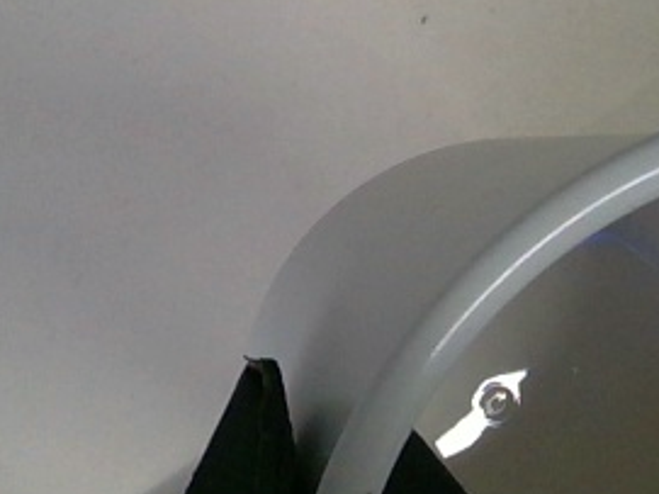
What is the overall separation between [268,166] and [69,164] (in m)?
0.045

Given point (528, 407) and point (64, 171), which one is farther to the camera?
point (64, 171)

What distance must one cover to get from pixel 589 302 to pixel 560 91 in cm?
7.7

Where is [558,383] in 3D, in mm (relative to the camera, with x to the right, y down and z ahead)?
(38, 23, 170)

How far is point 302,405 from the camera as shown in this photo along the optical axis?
0.293 ft

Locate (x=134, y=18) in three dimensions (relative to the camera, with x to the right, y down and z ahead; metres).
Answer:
(-0.045, -0.053, 0.220)

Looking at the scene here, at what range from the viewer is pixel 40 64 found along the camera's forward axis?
0.216 metres

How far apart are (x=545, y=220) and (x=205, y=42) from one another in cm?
16.2

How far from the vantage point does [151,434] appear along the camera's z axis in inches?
8.27

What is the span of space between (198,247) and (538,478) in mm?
88

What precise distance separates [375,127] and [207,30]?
0.045m

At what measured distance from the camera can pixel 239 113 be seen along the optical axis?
0.220 metres

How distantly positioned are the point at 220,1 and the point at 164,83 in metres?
0.024

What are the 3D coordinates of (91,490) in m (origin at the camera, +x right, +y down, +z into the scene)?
(-0.051, 0.052, 0.207)

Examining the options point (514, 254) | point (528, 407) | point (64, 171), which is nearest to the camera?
point (514, 254)

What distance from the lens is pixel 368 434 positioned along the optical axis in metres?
0.074

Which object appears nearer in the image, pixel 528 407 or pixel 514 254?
pixel 514 254

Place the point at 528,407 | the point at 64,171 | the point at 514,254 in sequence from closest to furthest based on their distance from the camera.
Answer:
1. the point at 514,254
2. the point at 528,407
3. the point at 64,171

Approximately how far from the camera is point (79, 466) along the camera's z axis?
0.207 meters

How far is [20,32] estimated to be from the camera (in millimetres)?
216

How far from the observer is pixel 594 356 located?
0.170 meters

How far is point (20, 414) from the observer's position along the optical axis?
0.207m

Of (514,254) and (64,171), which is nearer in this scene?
(514,254)
